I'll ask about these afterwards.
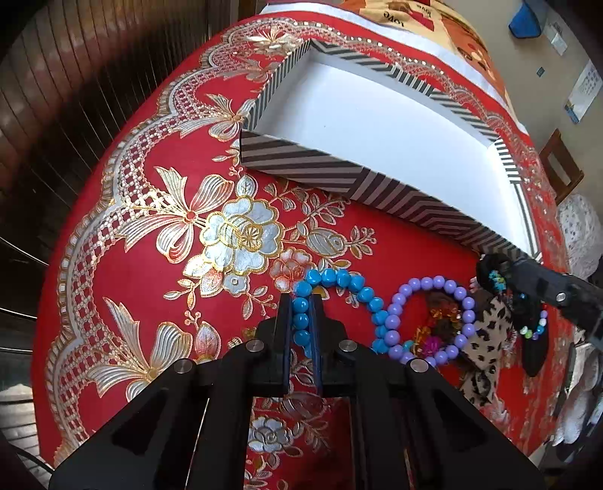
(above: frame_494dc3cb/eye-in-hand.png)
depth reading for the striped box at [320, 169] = 14.0 cm
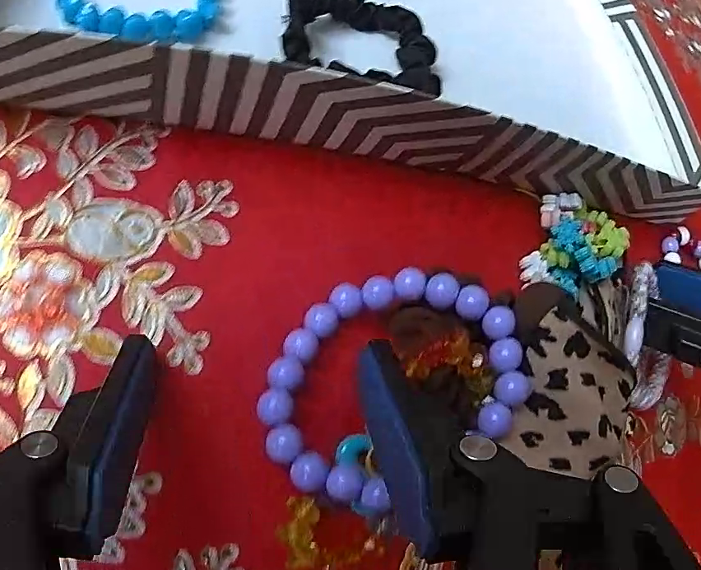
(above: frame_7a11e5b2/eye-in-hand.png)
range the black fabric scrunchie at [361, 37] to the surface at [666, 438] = 21.8 cm
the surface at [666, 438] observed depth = 18.8 cm
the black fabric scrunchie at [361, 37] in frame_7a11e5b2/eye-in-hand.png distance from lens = 18.9 cm
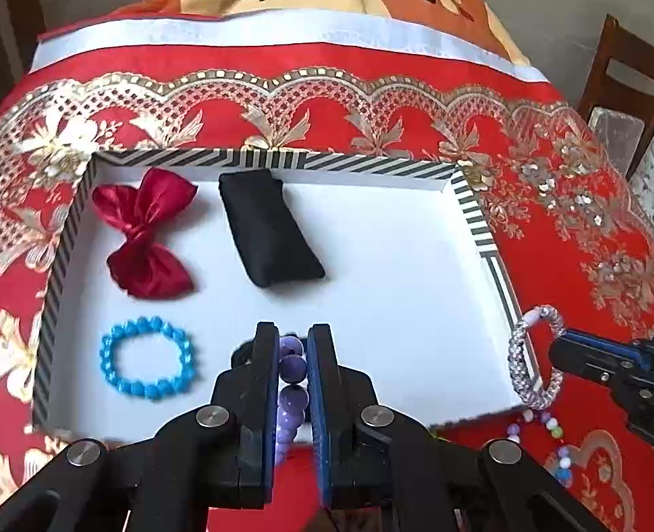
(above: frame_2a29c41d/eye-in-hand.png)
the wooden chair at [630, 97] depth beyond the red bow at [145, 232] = 57.8 cm
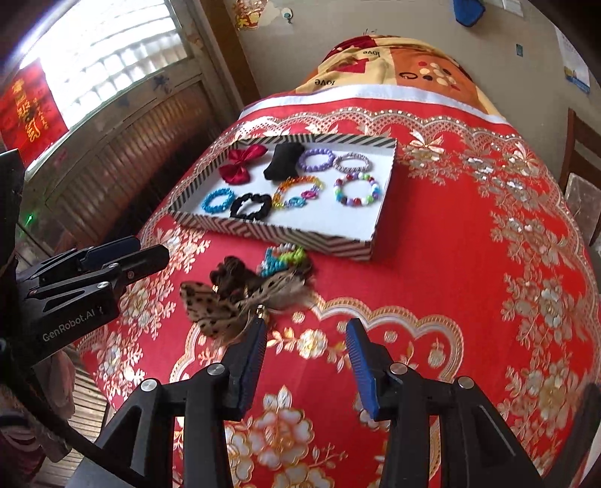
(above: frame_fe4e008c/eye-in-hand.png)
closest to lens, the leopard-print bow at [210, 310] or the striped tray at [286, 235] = The leopard-print bow
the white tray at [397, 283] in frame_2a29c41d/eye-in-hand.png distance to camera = 32.9 cm
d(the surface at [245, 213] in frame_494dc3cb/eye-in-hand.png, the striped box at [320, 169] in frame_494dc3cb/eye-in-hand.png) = 5.6 cm
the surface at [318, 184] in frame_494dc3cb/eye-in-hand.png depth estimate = 15.5 cm
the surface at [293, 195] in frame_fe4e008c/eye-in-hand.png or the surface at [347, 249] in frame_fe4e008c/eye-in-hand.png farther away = The surface at [293, 195] in frame_fe4e008c/eye-in-hand.png
